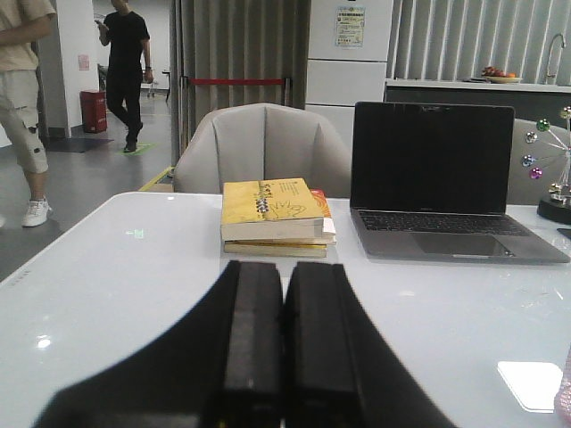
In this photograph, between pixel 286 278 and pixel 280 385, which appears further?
pixel 286 278

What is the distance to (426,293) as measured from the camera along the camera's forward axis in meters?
0.558

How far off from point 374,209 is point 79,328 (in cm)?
55.5

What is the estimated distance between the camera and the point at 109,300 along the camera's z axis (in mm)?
519

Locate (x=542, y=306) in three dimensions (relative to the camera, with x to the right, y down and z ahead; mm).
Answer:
(313, 137, 538)

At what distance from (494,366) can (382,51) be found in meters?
3.084

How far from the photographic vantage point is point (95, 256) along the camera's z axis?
0.631m

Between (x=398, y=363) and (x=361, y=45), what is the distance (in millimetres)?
3369

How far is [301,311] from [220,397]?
2.7 centimetres

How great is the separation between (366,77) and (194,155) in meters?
2.432

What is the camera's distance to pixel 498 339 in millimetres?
468

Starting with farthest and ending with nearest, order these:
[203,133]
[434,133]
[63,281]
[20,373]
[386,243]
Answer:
[203,133], [434,133], [386,243], [63,281], [20,373]

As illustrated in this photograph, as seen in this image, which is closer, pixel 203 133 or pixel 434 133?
pixel 434 133

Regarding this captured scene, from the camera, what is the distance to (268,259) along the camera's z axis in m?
0.639

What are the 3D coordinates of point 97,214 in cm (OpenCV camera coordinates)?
(-34.0, 3.7, 79.3)

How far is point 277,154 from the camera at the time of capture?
4.056 feet

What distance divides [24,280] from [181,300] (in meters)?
0.212

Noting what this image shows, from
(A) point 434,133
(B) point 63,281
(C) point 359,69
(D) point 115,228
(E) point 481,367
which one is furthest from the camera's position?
(C) point 359,69

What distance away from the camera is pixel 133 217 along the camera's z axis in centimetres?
78.5

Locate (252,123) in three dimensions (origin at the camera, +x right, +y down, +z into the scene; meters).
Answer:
(-0.093, -0.198, 1.224)

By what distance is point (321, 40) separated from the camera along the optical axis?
3.221m

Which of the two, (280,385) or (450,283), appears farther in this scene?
(450,283)

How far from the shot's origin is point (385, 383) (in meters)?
0.072
